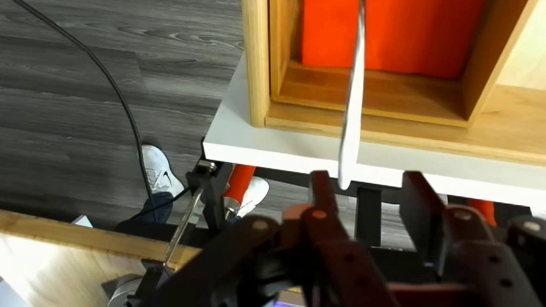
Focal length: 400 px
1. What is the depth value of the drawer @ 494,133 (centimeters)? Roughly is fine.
30 cm.
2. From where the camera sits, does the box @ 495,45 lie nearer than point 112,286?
Yes
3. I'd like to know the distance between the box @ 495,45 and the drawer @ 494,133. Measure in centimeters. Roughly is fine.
About 7 cm apart.
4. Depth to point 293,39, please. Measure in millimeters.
Point 293,39 sits about 329 mm away.
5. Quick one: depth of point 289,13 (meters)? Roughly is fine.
It's about 0.31 m away.
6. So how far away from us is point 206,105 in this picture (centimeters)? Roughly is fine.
Estimated at 144 cm.
